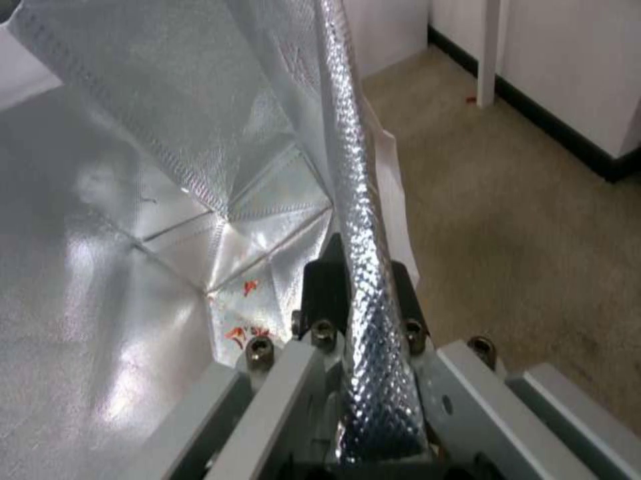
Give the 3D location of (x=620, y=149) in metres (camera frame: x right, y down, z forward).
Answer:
(0.746, -0.173, 0.795)

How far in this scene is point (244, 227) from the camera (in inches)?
12.39

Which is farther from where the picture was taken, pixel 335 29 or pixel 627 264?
pixel 627 264

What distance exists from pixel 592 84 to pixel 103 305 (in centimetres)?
108.2

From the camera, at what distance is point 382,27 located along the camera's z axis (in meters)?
1.345

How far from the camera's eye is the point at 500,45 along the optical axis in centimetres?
106.8

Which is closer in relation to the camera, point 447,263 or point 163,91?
point 163,91

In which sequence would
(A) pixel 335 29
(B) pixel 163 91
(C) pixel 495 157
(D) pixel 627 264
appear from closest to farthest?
(A) pixel 335 29
(B) pixel 163 91
(D) pixel 627 264
(C) pixel 495 157

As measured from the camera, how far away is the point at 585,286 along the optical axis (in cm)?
70.6

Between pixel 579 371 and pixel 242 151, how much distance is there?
28.01 inches

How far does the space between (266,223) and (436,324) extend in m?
0.553

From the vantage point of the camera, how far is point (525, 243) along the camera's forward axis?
2.629 feet

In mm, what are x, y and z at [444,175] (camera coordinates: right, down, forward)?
(380, -156, 996)

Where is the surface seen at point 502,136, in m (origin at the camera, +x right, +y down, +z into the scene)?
(0.575, -0.253, 1.018)

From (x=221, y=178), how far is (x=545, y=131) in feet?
3.482

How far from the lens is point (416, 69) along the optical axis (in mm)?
1360

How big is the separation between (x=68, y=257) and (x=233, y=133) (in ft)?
0.468

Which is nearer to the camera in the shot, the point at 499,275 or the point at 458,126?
the point at 499,275

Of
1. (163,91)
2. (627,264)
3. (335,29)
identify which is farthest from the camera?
(627,264)

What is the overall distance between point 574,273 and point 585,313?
0.080m

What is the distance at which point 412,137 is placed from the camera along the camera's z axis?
1132 mm

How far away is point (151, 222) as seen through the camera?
28.3 centimetres

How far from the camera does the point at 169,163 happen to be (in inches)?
10.43
